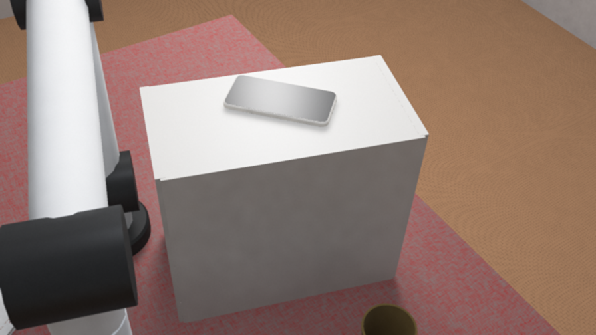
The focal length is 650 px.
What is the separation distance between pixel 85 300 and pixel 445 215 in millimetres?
1950

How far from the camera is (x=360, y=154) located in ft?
2.682

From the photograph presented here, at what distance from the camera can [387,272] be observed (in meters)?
1.027

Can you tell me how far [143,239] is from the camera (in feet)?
3.462

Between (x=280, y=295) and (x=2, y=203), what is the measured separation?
1.703 feet

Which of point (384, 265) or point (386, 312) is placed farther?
point (384, 265)

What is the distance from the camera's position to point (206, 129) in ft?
2.697

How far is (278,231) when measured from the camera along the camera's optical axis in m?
0.881

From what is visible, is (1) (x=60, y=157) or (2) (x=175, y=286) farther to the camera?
(2) (x=175, y=286)

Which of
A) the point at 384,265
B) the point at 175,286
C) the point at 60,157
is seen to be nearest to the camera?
the point at 60,157

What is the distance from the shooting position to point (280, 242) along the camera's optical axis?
2.952 feet

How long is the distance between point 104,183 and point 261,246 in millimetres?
298

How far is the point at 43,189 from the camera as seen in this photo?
60.7 cm

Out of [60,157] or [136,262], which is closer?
[60,157]

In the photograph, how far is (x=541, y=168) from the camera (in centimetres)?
256.7

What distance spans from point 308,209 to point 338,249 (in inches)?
4.46

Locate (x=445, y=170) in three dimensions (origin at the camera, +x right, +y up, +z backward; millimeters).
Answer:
(573, -12, -2540)

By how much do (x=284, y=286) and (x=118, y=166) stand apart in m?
0.306

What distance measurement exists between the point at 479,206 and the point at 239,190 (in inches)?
69.93

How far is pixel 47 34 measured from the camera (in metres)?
0.734

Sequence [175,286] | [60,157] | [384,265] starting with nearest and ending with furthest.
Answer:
[60,157], [175,286], [384,265]

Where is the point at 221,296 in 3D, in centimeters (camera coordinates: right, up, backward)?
(-11.1, -18.9, -95.2)

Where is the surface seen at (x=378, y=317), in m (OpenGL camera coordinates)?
(0.113, -0.211, -0.920)
